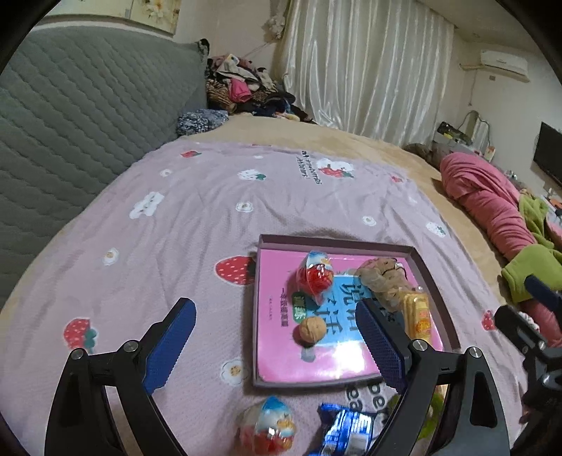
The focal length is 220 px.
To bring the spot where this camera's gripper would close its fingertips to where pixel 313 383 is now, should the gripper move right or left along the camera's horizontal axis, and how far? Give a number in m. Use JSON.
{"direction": "right", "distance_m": 0.036}

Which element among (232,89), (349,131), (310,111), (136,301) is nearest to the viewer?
(136,301)

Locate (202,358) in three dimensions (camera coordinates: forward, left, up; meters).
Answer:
(0.210, 0.086, -0.135)

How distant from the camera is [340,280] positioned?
1.080 feet

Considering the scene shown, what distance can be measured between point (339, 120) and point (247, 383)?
2.54m

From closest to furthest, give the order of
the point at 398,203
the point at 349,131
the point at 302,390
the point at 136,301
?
the point at 302,390, the point at 136,301, the point at 398,203, the point at 349,131

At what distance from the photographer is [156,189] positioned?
438 mm

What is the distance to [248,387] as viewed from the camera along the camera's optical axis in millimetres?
196

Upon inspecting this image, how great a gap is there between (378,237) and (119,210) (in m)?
0.54

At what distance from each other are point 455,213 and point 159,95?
1.32 metres

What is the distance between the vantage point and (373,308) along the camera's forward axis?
99 mm

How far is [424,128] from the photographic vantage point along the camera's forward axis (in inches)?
85.80

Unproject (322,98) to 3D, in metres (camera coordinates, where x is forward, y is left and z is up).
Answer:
(1.929, -0.483, 1.522)

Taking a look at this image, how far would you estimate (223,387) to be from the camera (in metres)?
0.19

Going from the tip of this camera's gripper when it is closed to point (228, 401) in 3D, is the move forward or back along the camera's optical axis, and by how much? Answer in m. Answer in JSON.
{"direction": "forward", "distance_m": 0.047}

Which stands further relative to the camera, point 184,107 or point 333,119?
point 333,119

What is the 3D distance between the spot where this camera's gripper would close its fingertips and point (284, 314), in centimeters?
15.7

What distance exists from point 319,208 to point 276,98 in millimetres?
1494

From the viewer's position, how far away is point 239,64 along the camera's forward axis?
4.506 feet

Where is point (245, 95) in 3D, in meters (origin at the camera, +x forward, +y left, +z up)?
(1.272, 0.230, 1.025)

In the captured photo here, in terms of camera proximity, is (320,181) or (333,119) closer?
(320,181)

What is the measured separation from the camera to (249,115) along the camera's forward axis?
1.33m

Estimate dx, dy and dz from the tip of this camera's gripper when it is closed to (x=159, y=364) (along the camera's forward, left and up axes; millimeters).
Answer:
(-64, 47, -15)

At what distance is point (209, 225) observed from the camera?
0.38 meters

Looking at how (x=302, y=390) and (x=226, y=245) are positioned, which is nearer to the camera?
(x=302, y=390)

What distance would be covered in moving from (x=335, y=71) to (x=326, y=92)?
0.928 feet

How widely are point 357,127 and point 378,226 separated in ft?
7.49
